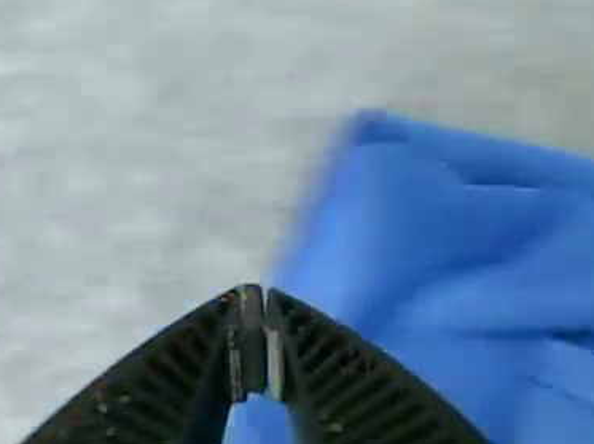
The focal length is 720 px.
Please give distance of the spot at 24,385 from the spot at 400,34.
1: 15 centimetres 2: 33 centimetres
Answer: 1
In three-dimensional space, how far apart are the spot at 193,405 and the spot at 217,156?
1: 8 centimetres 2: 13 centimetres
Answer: 2
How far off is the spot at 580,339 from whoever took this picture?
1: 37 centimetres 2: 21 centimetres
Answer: 2
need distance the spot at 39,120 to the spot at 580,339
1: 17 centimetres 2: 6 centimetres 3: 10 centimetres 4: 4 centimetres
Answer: 1
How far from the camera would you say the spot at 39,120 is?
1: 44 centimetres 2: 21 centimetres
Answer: 2
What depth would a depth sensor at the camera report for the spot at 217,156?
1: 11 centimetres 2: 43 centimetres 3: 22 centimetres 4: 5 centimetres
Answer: 3
